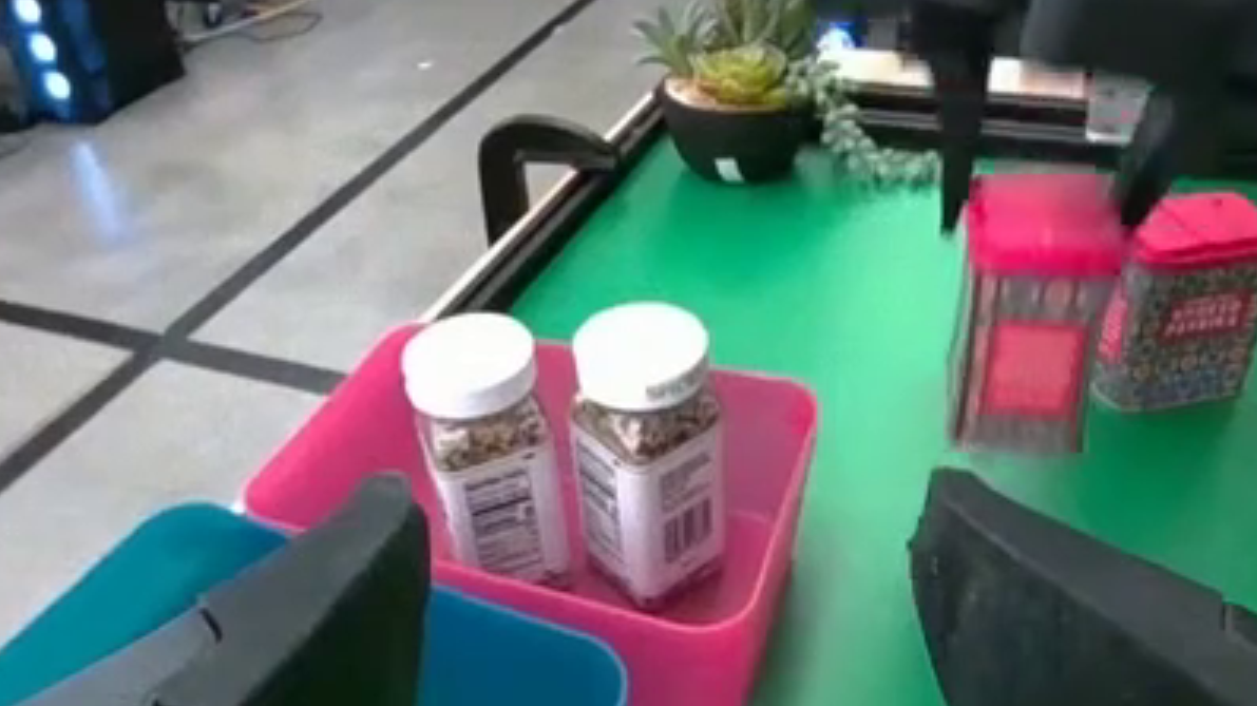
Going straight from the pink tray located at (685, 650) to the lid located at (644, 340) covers 106 mm.
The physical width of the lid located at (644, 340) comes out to 46 mm.
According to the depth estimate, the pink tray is 314 mm from the camera.
